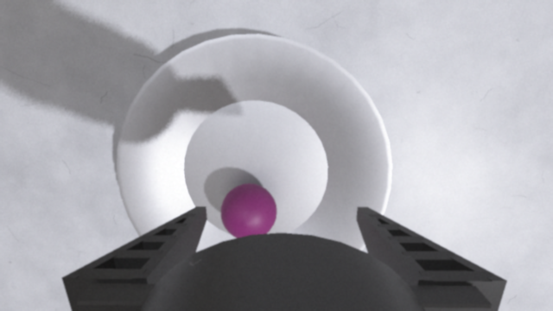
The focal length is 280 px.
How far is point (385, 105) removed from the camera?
0.673 ft

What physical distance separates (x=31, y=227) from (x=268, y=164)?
20.4 centimetres

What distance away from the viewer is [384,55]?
7.77 inches

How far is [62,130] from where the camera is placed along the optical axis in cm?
21.3

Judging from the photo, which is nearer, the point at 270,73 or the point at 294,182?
the point at 270,73

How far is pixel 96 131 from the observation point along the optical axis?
0.213m

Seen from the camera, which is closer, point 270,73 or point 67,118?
point 270,73

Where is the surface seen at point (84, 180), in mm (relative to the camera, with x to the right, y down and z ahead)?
(-152, 19, 222)

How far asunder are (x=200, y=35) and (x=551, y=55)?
0.245m

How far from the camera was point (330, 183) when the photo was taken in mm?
214

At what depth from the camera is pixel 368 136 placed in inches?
7.63

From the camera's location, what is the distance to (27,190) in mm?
225

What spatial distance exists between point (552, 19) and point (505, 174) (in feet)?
0.363

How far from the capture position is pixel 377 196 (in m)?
0.202

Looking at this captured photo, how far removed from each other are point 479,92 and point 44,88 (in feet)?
1.039

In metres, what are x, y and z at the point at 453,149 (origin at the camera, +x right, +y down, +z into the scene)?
(0.133, -0.004, 0.212)
